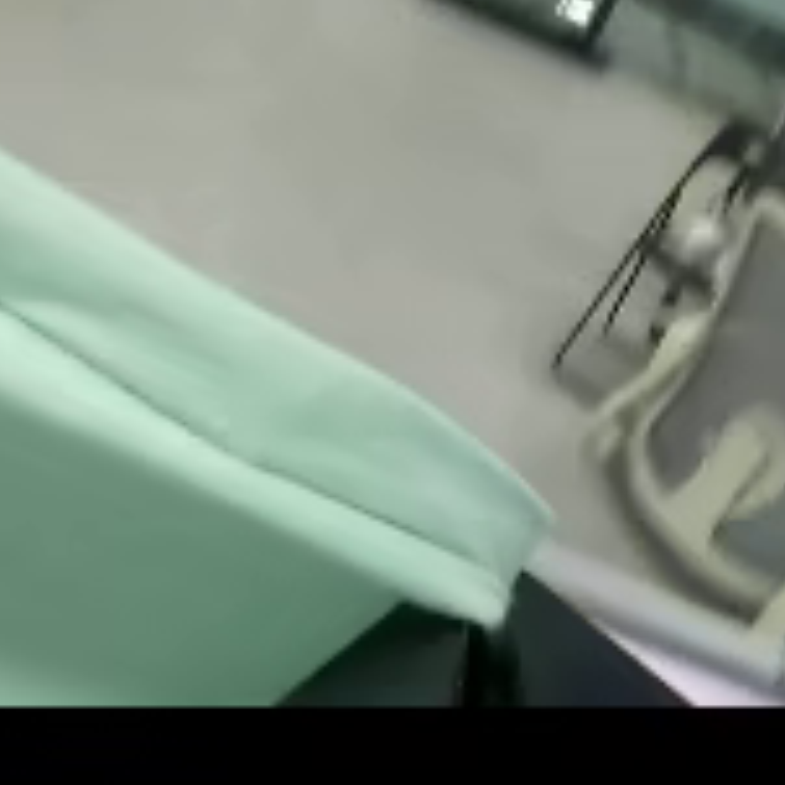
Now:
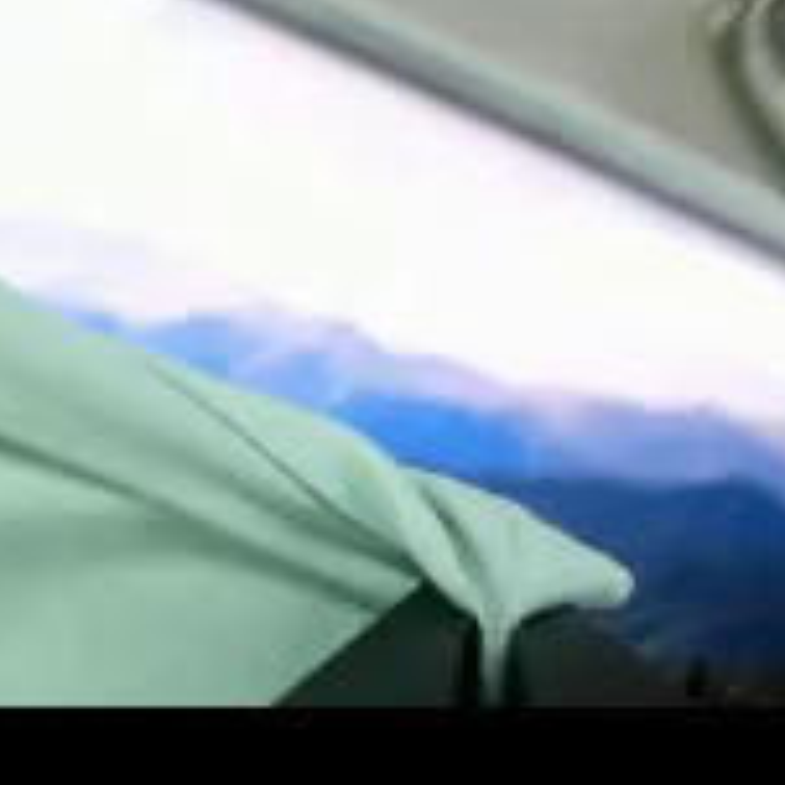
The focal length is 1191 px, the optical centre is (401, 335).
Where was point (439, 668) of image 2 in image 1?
on the gripper
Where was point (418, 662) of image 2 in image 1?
on the gripper
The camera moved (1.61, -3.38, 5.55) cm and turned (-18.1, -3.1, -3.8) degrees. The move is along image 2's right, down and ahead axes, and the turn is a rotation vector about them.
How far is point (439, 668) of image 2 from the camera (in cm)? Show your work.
Match in image 1: it moves with the camera, so can't triangulate
Depth by eye ≈ 12.0 cm
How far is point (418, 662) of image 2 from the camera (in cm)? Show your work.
Match in image 1: it moves with the camera, so can't triangulate
Depth by eye ≈ 12.0 cm
